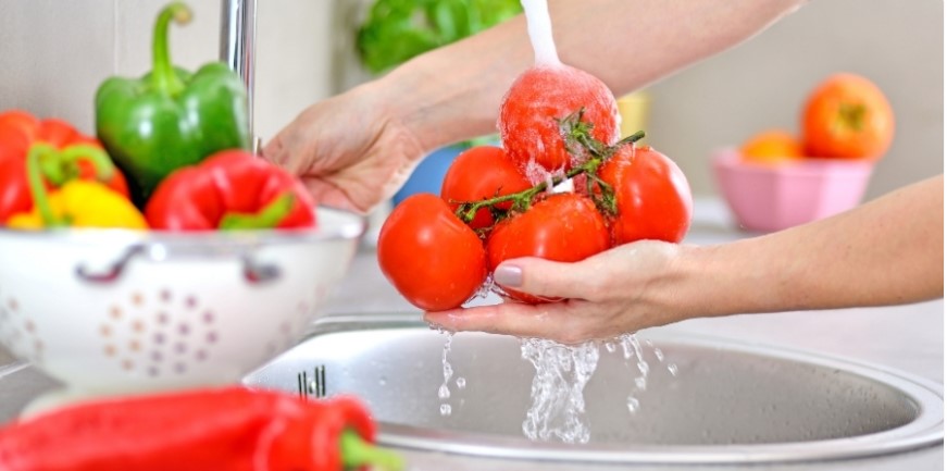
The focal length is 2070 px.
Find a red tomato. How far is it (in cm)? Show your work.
Position in the image: (549, 234)
Edges: (487, 256), (602, 217)
Apparent size = sqrt((602 - 487)^2 + (256 - 217)^2) = 121 px
Physical size ≈ 6.7 cm
Distance from the camera = focal length * physical size / apparent size = 2070 * 6.7 / 121 = 114.6 cm
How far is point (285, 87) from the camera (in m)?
1.709
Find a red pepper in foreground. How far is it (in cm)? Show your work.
Position in the image: (229, 196)
Edges: (149, 200), (310, 196)
Apparent size = sqrt((310 - 149)^2 + (200 - 196)^2) = 161 px
Physical size ≈ 7.2 cm
Distance from the camera = focal length * physical size / apparent size = 2070 * 7.2 / 161 = 92.6 cm
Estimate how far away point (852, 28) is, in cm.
227.7
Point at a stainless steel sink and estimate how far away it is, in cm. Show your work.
Position in the image: (663, 418)
Edges: (245, 380), (941, 418)
Apparent size = sqrt((941 - 245)^2 + (418 - 380)^2) = 697 px
Physical size ≈ 46.5 cm
Distance from the camera = focal length * physical size / apparent size = 2070 * 46.5 / 697 = 138.1 cm
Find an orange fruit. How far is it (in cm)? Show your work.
Position in the image: (847, 119)
Edges: (801, 116), (894, 122)
Apparent size = sqrt((894 - 801)^2 + (122 - 116)^2) = 93 px
Physical size ≈ 8.9 cm
Distance from the camera = focal length * physical size / apparent size = 2070 * 8.9 / 93 = 198.1 cm
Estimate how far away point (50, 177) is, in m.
0.920
